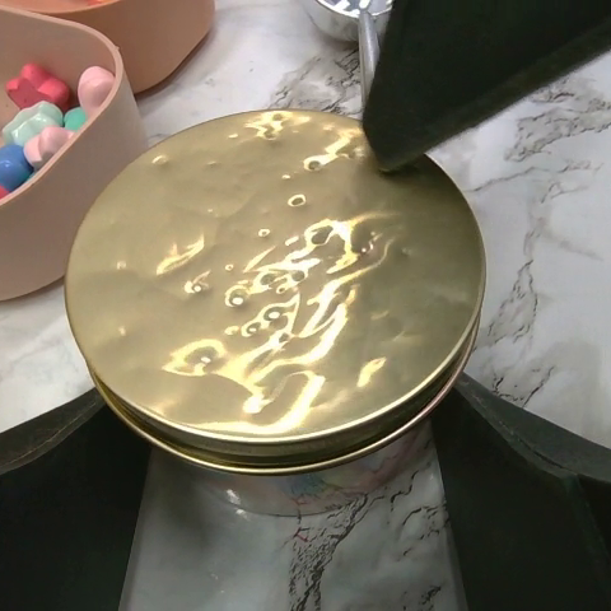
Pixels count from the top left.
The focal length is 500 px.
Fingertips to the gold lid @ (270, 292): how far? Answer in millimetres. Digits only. 61
